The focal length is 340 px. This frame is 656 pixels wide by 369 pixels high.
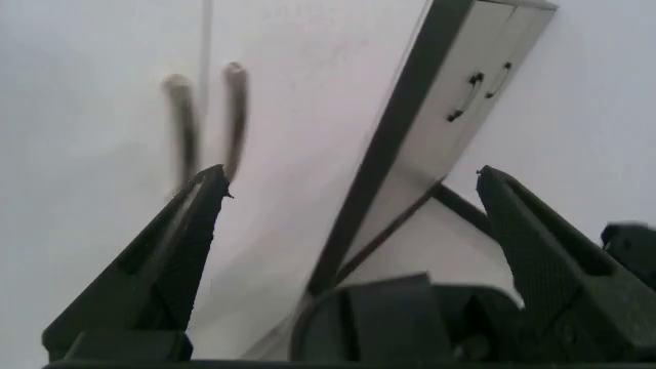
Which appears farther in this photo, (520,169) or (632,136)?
(520,169)

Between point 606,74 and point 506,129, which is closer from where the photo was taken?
point 606,74

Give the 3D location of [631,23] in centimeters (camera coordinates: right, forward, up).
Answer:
(65.5, 70.6, 35.6)

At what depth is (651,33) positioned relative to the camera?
0.697m

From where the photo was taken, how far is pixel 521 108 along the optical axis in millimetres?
882

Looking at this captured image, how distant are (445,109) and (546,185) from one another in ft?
1.734

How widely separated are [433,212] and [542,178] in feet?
1.123

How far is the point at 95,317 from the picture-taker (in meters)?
0.067

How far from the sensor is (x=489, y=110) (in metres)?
0.909

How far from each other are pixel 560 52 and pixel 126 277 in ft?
3.276

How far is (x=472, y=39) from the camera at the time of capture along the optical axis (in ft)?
1.576

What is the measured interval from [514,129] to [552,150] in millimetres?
110

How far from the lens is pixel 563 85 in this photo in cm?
81.1

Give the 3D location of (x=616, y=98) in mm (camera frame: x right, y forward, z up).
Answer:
(674, 763, 210)

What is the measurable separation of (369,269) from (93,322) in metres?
0.877

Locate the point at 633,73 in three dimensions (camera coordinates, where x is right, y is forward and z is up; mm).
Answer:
(686, 733, 258)

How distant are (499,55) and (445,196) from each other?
1.821ft

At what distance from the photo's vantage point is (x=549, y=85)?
826mm

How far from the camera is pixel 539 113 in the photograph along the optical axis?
86.1 cm

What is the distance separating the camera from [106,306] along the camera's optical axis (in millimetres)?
69
